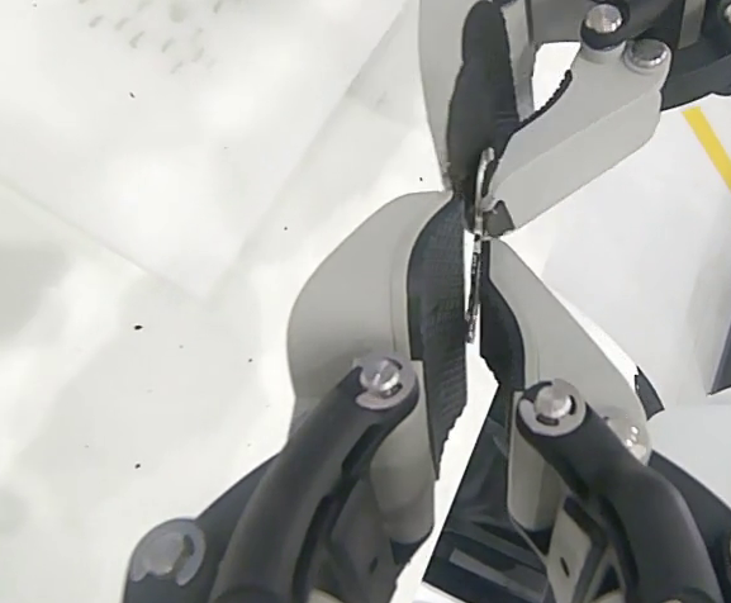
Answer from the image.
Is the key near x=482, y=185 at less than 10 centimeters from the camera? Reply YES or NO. NO
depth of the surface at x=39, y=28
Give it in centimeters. That's 23.1 centimeters.
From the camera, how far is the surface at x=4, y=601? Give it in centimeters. It's roughly 23.3 centimeters from the lens.
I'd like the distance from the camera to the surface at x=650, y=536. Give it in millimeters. Approximately 67 millimeters.
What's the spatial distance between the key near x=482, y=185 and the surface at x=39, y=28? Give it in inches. About 7.4 inches.
